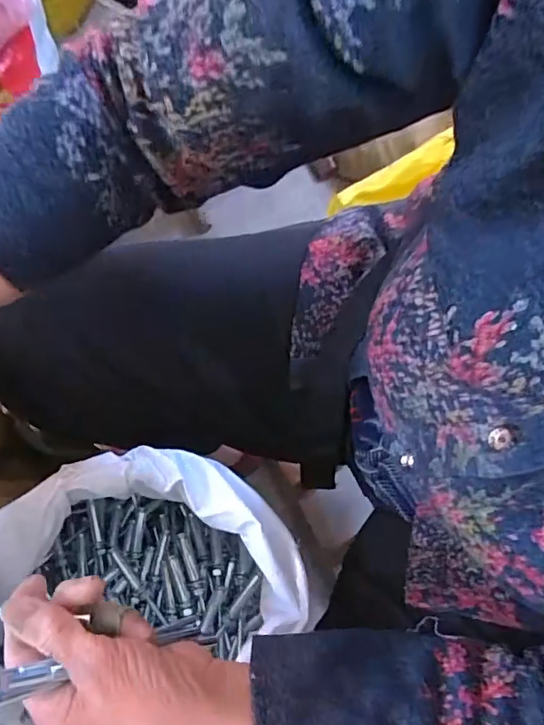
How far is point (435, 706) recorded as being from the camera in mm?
251

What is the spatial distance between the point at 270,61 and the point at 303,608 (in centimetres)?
32.5

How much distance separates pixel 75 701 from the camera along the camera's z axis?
0.220 metres

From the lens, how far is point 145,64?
275 millimetres

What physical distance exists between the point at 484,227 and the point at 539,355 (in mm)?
56

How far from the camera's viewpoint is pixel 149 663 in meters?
0.231

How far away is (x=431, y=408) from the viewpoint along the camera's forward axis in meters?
0.291

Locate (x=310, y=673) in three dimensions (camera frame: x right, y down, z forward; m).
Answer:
(0.020, 0.170, 0.259)

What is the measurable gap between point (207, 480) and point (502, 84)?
291 millimetres

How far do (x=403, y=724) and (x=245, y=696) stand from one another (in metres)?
0.081

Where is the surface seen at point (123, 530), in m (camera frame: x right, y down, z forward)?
(-0.160, 0.185, 0.525)

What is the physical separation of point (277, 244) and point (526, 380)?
0.964ft

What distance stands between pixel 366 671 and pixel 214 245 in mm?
351

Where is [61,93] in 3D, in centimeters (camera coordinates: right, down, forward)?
(-10.3, -11.6, 28.3)

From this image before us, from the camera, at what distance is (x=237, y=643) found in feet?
1.505

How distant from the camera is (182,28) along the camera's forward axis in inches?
10.13

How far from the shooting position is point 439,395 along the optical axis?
0.942 ft

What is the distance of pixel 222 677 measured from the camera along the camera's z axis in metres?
0.246
